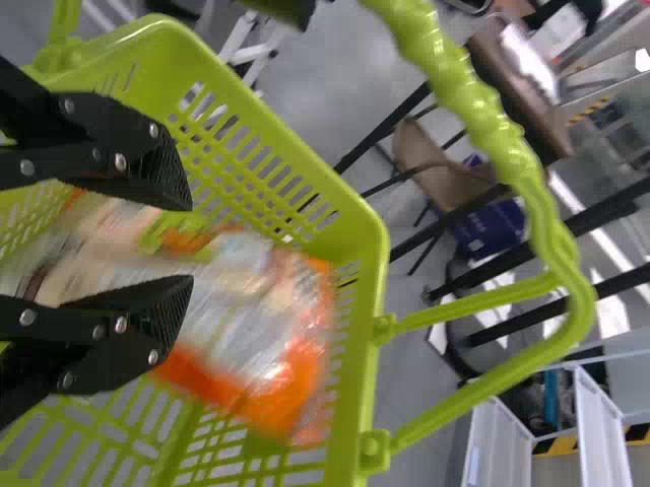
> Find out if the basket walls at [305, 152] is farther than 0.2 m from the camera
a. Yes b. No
a
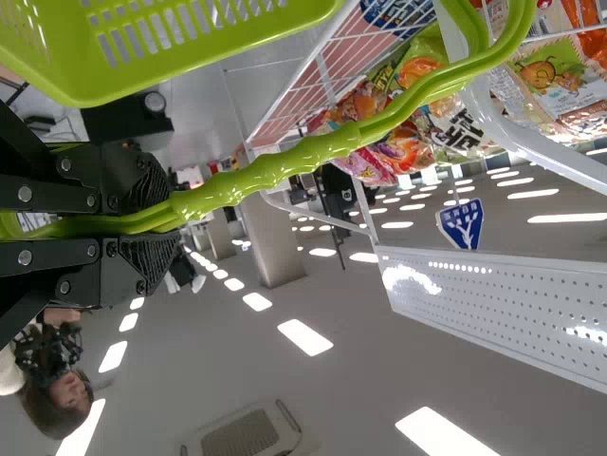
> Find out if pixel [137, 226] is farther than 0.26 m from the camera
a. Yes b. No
b
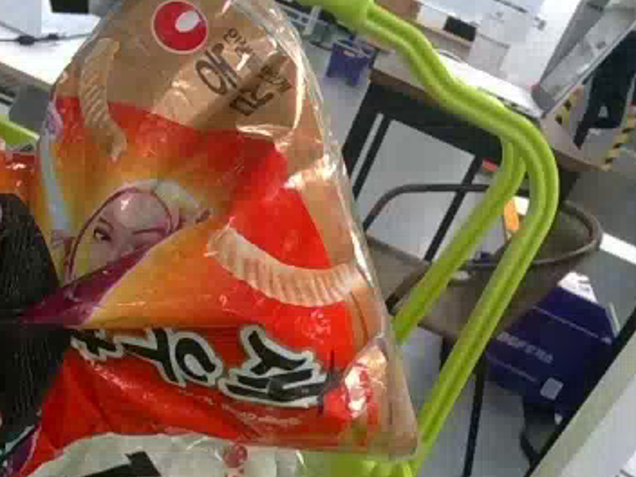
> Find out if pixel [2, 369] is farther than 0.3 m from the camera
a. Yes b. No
b
